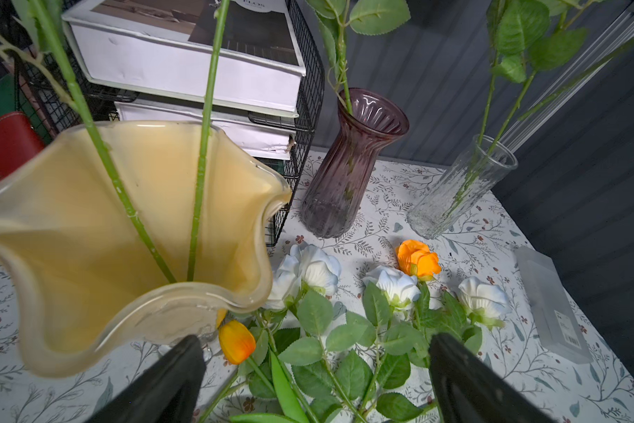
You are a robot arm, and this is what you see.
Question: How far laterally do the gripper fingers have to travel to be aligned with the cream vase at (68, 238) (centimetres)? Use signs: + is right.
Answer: -14

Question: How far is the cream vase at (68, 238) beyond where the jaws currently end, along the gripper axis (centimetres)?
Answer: 5

